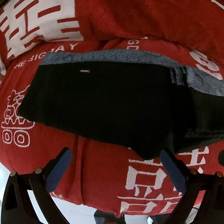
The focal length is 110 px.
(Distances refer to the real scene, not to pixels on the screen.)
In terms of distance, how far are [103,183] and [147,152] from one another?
0.364 ft

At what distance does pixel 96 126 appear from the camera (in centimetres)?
19.0

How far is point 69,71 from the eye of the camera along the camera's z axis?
21.8 cm

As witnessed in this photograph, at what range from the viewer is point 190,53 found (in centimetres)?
23.8

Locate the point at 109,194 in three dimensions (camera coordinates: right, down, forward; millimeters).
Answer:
(-6, 172, 175)

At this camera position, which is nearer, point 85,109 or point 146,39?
point 85,109

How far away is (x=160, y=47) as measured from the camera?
9.62 inches

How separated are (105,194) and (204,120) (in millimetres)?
245

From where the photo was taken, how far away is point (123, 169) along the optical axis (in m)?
0.180

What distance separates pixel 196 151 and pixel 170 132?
98 mm

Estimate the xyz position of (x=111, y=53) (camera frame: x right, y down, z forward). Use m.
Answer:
(-0.003, -0.125, 0.202)

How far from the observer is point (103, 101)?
203mm

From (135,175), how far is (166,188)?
8.3 centimetres

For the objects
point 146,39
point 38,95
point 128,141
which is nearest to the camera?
point 128,141

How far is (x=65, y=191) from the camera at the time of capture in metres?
0.192

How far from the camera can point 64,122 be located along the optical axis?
0.193 meters

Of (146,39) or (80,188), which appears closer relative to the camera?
(80,188)
